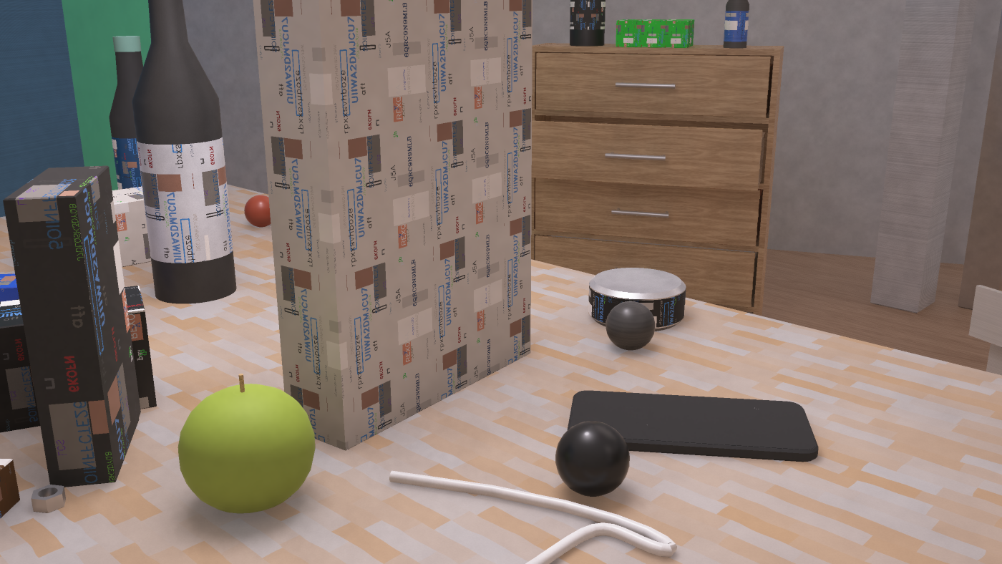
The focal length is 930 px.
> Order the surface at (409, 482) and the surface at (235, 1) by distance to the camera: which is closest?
surface at (409, 482)
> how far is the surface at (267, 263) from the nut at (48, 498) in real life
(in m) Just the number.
0.507
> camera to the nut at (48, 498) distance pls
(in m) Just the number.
0.524
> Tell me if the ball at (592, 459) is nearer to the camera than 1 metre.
yes
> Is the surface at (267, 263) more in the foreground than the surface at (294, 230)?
no
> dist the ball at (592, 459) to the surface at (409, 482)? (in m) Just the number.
0.111
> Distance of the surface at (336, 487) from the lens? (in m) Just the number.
0.552
